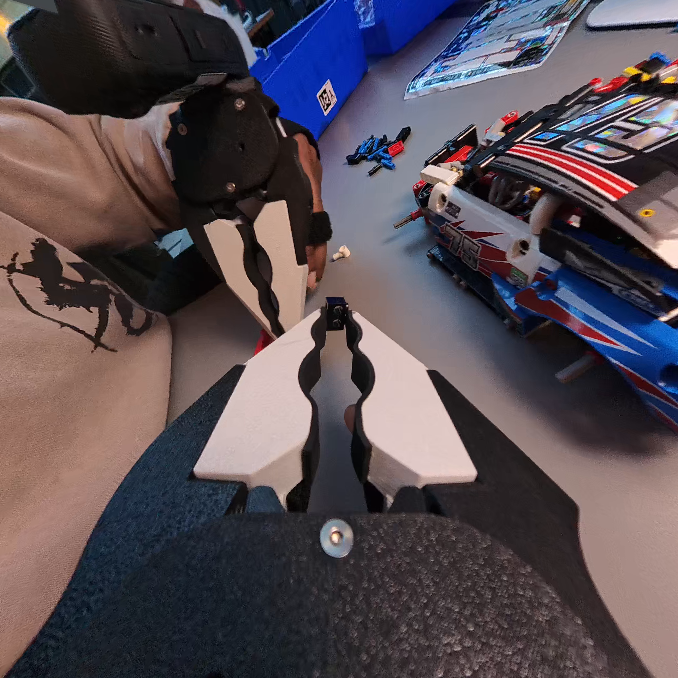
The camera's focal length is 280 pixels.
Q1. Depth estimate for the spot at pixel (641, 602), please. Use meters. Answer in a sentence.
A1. Along the camera's viewing axis, the spot at pixel (641, 602) is 0.093 metres out.

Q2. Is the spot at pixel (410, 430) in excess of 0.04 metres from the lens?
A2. yep

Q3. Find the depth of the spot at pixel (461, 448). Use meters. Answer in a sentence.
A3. The estimated depth of the spot at pixel (461, 448) from the camera is 0.069 metres.

